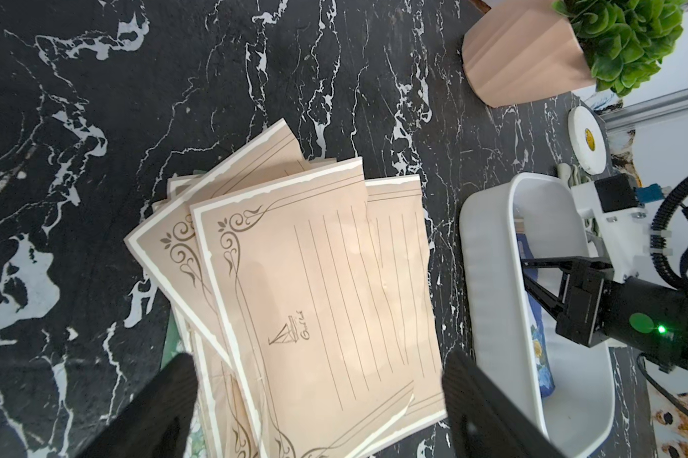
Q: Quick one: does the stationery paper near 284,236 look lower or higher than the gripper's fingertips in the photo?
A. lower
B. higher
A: B
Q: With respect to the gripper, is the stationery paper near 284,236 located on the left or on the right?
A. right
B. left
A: B
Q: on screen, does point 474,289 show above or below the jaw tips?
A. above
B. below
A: A
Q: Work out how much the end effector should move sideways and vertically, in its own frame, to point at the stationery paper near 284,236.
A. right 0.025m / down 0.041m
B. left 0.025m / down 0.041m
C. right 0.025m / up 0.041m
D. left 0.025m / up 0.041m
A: B
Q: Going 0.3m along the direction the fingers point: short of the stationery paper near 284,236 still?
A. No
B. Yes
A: A
